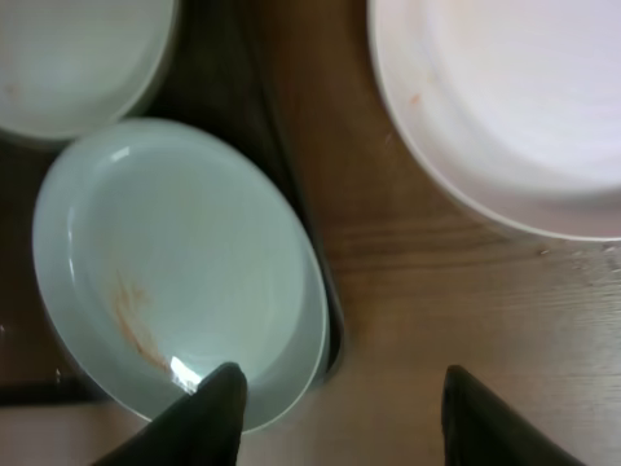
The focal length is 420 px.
Which of the point at (x=162, y=381) and the point at (x=146, y=42) is at the greater distance from the camera? The point at (x=162, y=381) is further.
From the camera's viewpoint, is the point at (x=49, y=52) closer in than the point at (x=472, y=104)? Write 1 for yes and 0 for no. 0
Point to a blue-grey plate, then give the depth in cm. (x=176, y=266), 26.2 centimeters
Give the pixel coordinates of a white plate. (x=564, y=104)
